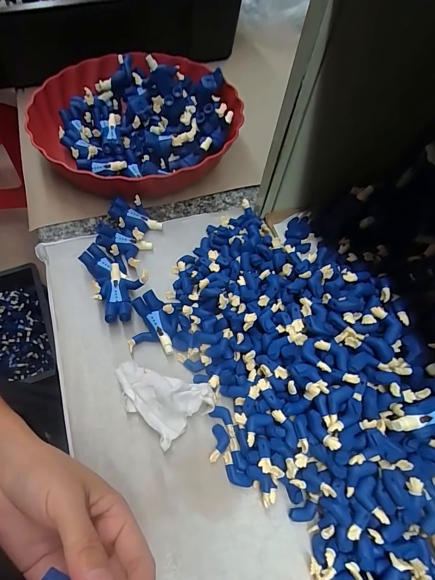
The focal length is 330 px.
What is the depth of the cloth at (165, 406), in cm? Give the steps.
Endpoints: (121, 363), (185, 431)
Actual size ≈ 7.5 cm
Size in pixels = √((185 − 121)² + (431 − 363)²) = 93 px
Depth = focal length × actual size ÷ size in pixels = 330 × 7.5 ÷ 93 = 26.6 cm
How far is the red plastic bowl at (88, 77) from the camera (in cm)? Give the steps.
Endpoints: (25, 121), (244, 120)
Actual size ≈ 26.3 cm
Size in pixels = √((244 − 25)² + (121 − 120)²) = 219 px
Depth = focal length × actual size ÷ size in pixels = 330 × 26.3 ÷ 219 = 39.6 cm
